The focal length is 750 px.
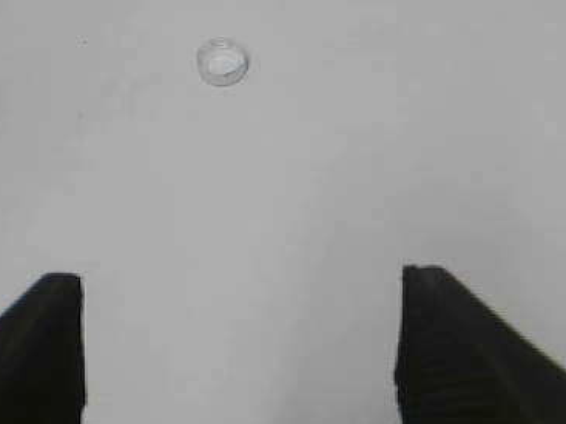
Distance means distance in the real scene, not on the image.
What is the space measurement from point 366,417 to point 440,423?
258mm

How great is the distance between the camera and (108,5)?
492 millimetres

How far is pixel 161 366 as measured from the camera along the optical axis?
0.365 meters

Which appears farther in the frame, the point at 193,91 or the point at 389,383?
the point at 193,91

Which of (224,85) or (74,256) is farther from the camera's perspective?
(224,85)

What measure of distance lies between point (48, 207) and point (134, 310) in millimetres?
81

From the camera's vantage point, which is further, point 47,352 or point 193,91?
point 193,91

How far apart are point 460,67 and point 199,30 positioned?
0.165 m

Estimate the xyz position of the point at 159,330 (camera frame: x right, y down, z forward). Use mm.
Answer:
(-61, 58, 374)

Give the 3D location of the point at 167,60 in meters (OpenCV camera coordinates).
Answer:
(-0.072, -0.094, 0.465)

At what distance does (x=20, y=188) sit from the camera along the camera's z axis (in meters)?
0.417

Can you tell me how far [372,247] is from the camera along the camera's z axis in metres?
0.397

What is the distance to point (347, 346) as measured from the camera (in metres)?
0.370

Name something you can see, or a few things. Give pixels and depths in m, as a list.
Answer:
- cap [221, 60]: 0.464 m

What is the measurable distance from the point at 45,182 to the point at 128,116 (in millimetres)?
63

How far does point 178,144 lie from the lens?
43.2cm

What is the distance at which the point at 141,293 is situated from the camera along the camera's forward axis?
1.261 ft

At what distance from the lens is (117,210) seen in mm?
409
